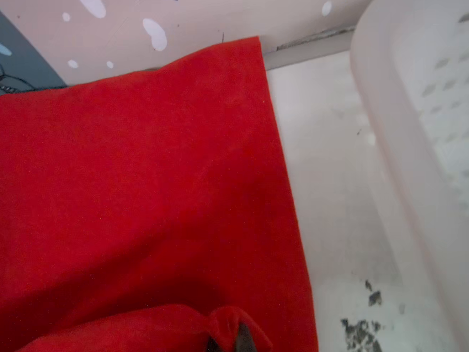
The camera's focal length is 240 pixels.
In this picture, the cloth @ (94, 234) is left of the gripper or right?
Left.

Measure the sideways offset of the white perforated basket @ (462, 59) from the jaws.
Right by 105 mm.

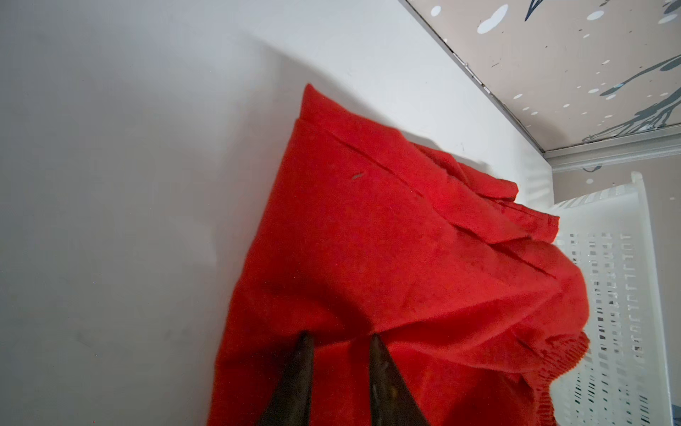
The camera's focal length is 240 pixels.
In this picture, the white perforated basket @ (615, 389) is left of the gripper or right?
Right.

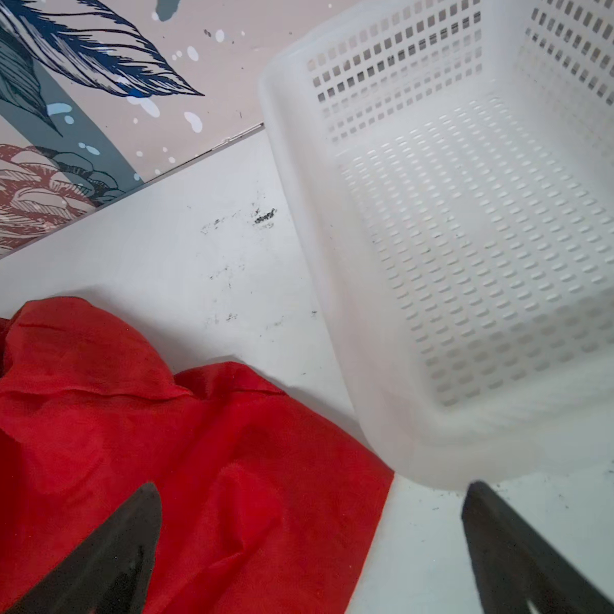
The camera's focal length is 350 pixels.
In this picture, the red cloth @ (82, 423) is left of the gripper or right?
Left.

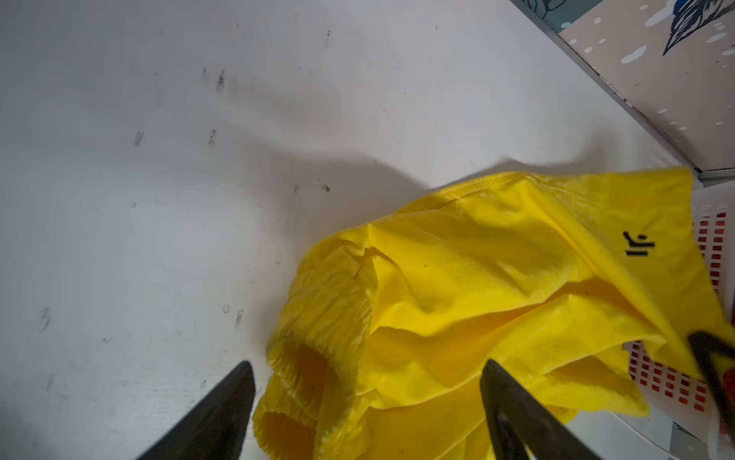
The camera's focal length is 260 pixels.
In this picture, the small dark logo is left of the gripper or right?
Right.

